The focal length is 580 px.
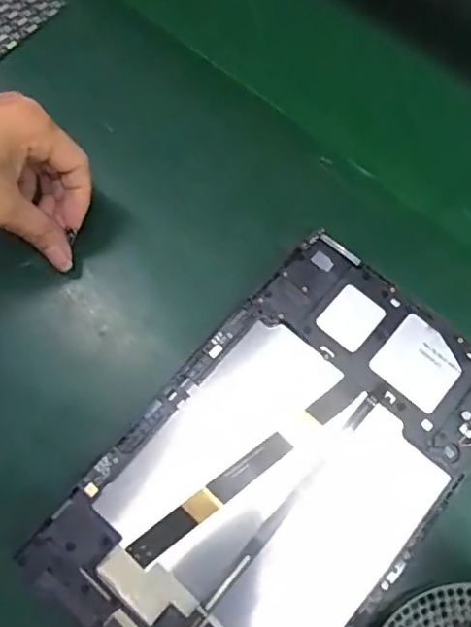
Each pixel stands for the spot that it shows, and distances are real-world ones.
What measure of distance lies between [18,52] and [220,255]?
0.223 metres

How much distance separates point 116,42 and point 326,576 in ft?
1.284

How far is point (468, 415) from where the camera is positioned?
30.3 cm

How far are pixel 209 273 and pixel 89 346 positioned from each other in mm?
87

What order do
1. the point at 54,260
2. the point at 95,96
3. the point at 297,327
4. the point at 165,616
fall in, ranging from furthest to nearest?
the point at 95,96 → the point at 54,260 → the point at 297,327 → the point at 165,616

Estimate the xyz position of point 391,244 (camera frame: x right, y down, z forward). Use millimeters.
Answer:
(102, -45, 370)

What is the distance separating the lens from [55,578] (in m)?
0.294

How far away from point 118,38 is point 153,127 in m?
0.085

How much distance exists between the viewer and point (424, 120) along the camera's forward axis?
1.295 ft

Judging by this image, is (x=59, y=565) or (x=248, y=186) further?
(x=248, y=186)

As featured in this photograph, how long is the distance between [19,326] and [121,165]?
0.423 feet

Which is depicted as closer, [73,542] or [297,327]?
[73,542]

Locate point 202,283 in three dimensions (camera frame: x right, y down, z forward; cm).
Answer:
(-2.0, -1.9, 37.3)

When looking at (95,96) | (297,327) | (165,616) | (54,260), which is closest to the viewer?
(165,616)

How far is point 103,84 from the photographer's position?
430 millimetres

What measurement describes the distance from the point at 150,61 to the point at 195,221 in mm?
140

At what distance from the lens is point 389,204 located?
1.246ft

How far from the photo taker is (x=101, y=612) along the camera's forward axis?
288 millimetres

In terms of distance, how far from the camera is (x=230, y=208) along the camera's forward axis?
38.3 cm

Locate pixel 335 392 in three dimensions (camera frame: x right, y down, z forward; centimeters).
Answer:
(5.5, 4.3, 31.5)

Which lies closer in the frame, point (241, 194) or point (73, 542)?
point (73, 542)

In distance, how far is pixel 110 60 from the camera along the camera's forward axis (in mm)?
435

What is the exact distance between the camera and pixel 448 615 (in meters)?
0.294
